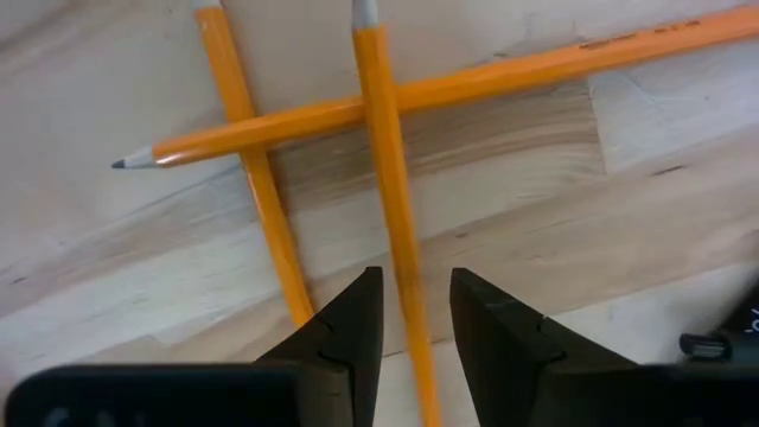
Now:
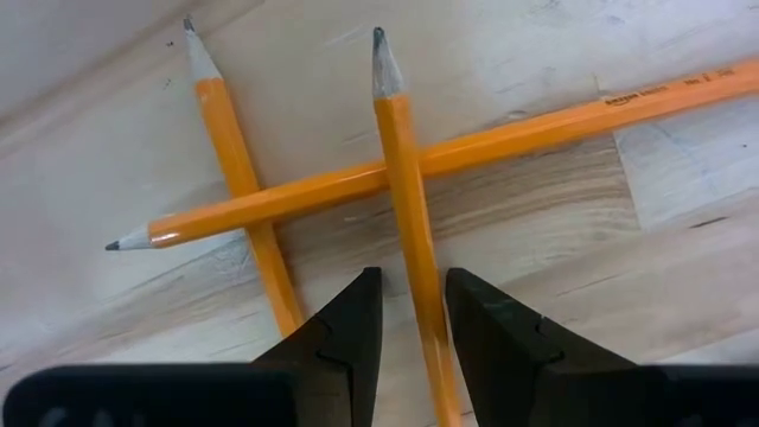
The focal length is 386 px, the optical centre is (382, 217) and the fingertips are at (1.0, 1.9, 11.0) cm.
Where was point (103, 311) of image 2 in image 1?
[110, 230]
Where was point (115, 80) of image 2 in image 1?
[120, 5]
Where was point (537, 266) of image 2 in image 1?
[510, 205]
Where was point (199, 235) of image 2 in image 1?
[199, 157]
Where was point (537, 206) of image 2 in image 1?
[513, 148]
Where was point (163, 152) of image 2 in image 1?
[165, 76]
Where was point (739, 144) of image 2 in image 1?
[702, 96]
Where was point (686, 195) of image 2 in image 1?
[650, 143]
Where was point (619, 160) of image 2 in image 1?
[591, 106]
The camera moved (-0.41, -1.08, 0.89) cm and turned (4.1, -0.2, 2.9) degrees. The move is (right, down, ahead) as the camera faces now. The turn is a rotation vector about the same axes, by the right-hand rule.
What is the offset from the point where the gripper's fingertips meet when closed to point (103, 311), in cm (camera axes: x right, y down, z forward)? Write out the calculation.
In image 1: (110, 230)
Lens distortion: small
With the camera's turn undone = (110, 230) rotated by (-4.1, 0.2, -2.9) degrees = (112, 271)
Shift in y = 271 − 311 = -40 px
Pixels from centre = 271 − 217 = 54 px
Depth = (focal length × move down − pixels from centre × move ahead) / shift = (386 × (-1.08) − 54 × 0.89) / (-40) = (-416.88 − 48.06) / (-40) = -464.94 / (-40) = 11.6 cm
Right of the camera = (x − centre x) × depth / focal length = (103 − 382) × 11.6 / 386 = -8.4 cm
Down from the camera = (y − centre y) × depth / focal length = (311 − 217) × 11.6 / 386 = 2.8 cm
Offset = (right, down, depth) − fingertips = (-8.4, 2.8, 11.6) − (1.0, 1.9, 11.0) = (-9.4, 0.9, 0.6) cm
Between the fingers? no
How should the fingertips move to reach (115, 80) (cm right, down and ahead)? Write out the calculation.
In image 1: (120, 5)
Lens distortion: small
With the camera's turn undone = (120, 5) rotated by (-4.1, 0.2, -2.9) degrees = (122, 53)
Shift in y = 53 − 80 = -27 px
Pixels from centre = 53 − 217 = -164 px
Depth = (focal length × move down − pixels from centre × move ahead) / shift = (386 × (-1.08) − (-164) × 0.89) / (-27) = (-416.88 − (-145.96)) / (-27) = -270.92 / (-27) = 10.0 cm
Right of the camera = (x − centre x) × depth / focal length = (115 − 382) × 10.0 / 386 = -6.9 cm
Down from the camera = (y − centre y) × depth / focal length = (80 − 217) × 10.0 / 386 = -3.5 cm
Offset = (right, down, depth) − fingertips = (-6.9, -3.5, 10.0) − (1.0, 1.9, 11.0) = (-7.9, -5.4, -1.0) cm
Between the fingers? no
